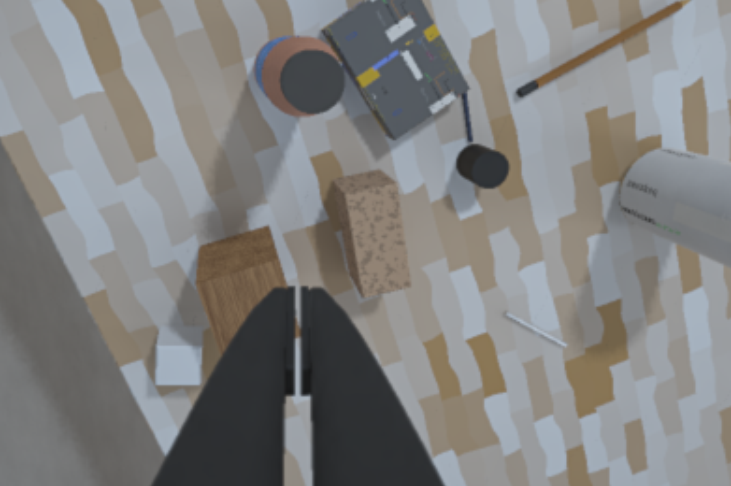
Does the driver bit near column 468, row 118 lie on the left-hand or right-hand side of the gripper? Tell me briefly. Right, judging by the image.
Is the box near column 397, row 57 right of the gripper or left of it? Tell me briefly. My answer: right.
In the left-right direction, how far is the surface at column 625, row 260 from the fingers? Round it. Tell me briefly. I'd say 27 centimetres right.
How should the TCP move vertically in its camera image, up or down, to point straight at the block near column 178, row 356? Tell me briefly. Down, as the camera sees it.
